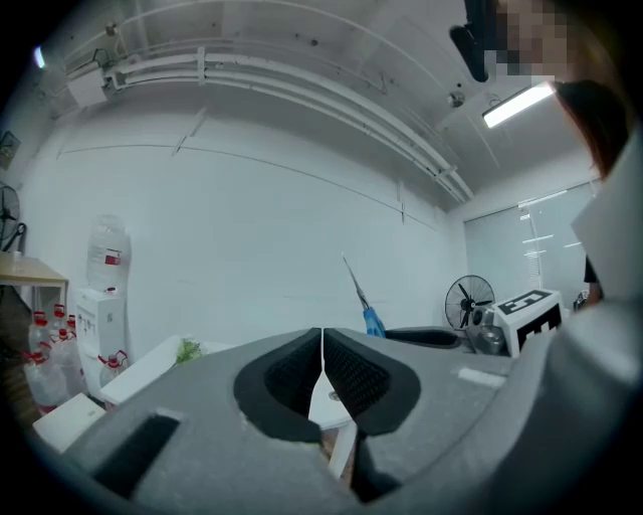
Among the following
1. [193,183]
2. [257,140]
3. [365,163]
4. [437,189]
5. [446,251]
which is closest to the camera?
[193,183]

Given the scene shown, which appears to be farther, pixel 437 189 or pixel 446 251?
pixel 437 189

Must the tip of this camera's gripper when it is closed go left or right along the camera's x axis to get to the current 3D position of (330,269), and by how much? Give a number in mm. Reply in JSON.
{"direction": "right", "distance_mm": 55}

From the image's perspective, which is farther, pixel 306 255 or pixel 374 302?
pixel 374 302

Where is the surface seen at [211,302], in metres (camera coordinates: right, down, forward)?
(-0.776, 0.332, 0.898)

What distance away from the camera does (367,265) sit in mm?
1435

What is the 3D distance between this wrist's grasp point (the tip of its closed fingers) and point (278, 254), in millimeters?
1081

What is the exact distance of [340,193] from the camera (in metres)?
1.443

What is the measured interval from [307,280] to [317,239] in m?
0.348

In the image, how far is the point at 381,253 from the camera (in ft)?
5.016

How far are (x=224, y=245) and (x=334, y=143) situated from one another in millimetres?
1601

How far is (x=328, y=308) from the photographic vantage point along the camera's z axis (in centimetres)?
122.0

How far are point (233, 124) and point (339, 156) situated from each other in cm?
118.0

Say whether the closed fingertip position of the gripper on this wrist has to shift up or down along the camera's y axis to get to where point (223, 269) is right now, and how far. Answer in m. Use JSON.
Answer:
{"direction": "down", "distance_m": 0.048}

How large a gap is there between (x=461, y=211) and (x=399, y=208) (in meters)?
1.561

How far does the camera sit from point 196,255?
900 millimetres

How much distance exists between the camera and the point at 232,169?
3.524 ft

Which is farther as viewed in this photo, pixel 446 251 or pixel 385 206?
pixel 446 251

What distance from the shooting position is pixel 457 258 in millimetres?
2081

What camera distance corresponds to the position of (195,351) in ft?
1.605

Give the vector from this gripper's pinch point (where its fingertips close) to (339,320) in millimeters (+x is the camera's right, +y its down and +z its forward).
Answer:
(133, 511, 1130)

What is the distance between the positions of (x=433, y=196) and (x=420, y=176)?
1.406 ft

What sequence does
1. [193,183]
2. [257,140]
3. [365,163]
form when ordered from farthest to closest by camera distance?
[365,163]
[257,140]
[193,183]

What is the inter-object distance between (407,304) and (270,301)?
148.4cm

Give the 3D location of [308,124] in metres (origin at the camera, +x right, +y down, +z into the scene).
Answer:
(-0.161, -1.540, 1.460)

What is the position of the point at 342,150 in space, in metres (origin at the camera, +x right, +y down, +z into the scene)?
(0.228, -1.225, 1.568)

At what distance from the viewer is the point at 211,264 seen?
937 millimetres
